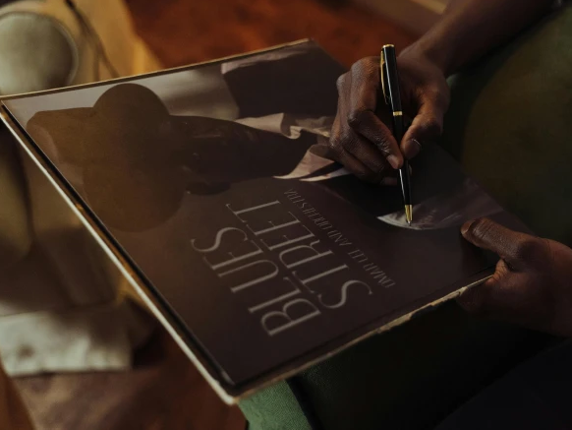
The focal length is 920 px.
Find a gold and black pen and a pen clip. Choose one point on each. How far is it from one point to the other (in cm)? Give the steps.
Gold and black pen: pixel (397, 117), depth: about 68.7 cm
Pen clip: pixel (383, 75), depth: about 68.9 cm
Gap in the image plane: about 3.3 cm
Depth gap = 68.9 - 68.7 = 0.2 cm
Distance = sqrt(gap in the image plane^2 + depth gap^2) = sqrt(3.3^2 + 0.2^2) = 3.3 cm
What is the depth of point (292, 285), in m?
0.58
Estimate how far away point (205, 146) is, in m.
0.67
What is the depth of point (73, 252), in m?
1.01
